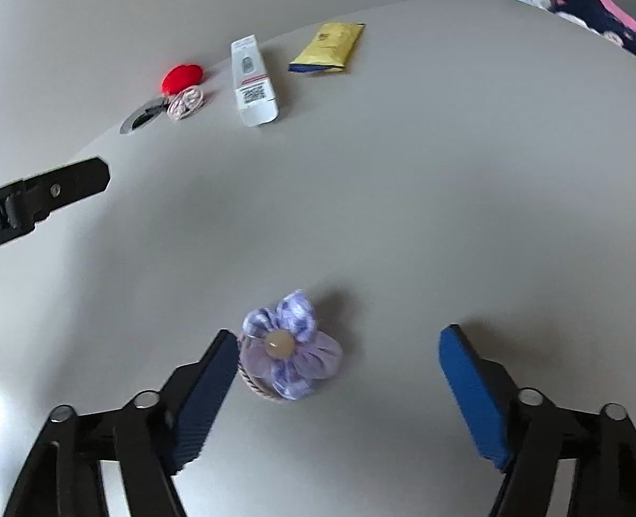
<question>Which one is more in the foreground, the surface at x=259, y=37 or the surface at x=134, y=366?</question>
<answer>The surface at x=134, y=366</answer>
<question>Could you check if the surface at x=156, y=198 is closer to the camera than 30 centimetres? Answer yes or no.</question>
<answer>Yes</answer>
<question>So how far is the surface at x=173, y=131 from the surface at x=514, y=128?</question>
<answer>28.2 centimetres</answer>
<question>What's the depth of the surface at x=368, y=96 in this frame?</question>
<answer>22.8 centimetres</answer>
